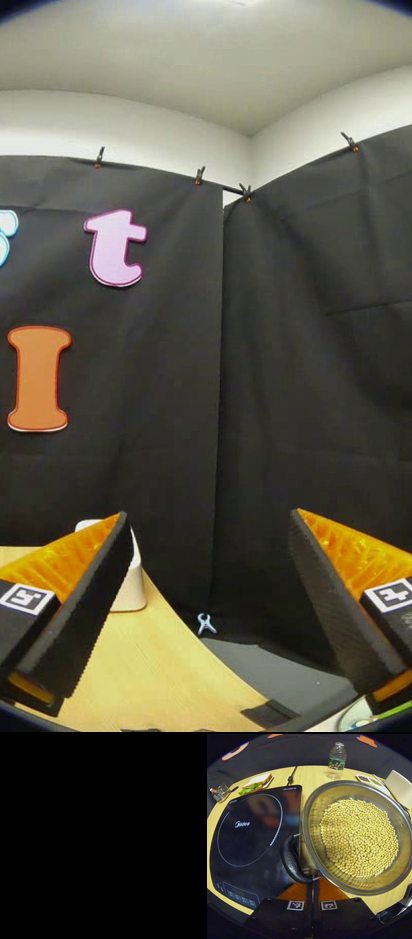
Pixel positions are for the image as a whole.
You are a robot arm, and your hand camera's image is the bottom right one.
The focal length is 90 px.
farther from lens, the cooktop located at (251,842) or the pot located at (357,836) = The pot
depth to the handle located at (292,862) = 10 centimetres
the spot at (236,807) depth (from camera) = 18 centimetres
